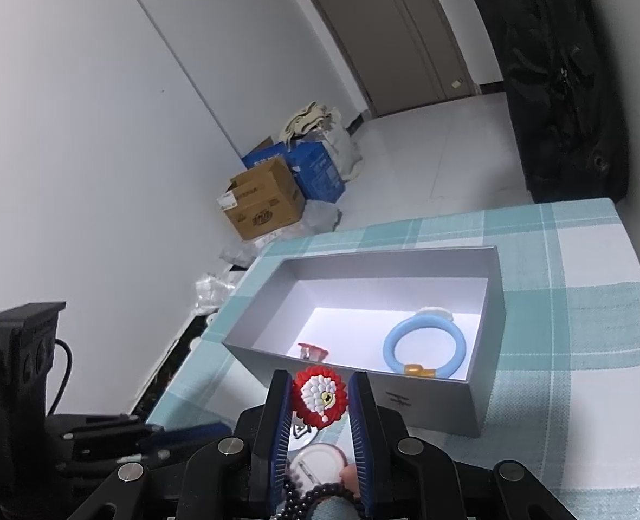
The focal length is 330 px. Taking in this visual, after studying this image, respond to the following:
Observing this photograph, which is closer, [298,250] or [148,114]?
[298,250]

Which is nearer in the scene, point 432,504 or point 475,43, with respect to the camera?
point 432,504

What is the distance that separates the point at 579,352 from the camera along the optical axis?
15.9 cm

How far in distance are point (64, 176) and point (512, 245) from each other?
1.155 m

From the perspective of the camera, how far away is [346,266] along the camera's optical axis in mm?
264

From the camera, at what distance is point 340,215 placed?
4.640 feet

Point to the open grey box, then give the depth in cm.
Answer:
[427, 408], 15.7 cm

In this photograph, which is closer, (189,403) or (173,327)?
(189,403)

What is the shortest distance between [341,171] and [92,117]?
1.159 meters

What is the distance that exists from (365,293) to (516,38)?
360 millimetres

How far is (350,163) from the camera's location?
169.1 centimetres

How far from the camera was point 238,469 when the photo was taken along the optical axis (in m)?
0.066

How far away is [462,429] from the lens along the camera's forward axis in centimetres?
15.7

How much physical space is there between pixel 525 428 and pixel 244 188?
3.887 ft

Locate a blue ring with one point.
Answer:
(425, 346)

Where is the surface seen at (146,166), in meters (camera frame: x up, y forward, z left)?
(0.355, 1.066, 0.624)

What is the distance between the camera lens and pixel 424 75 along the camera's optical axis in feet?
6.907

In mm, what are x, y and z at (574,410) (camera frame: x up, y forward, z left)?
(-81, 134, -146)

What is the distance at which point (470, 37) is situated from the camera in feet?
5.709
